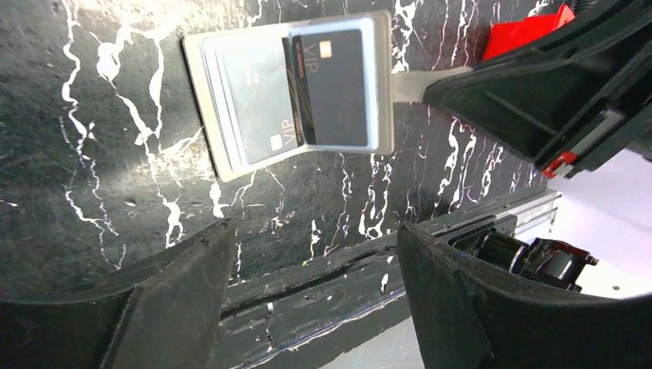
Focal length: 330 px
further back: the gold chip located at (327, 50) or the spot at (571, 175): The gold chip located at (327, 50)
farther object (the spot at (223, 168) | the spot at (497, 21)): The spot at (497, 21)
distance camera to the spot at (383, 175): 36.6 centimeters
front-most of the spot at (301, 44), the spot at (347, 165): The spot at (301, 44)
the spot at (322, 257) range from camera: 35.2 centimeters
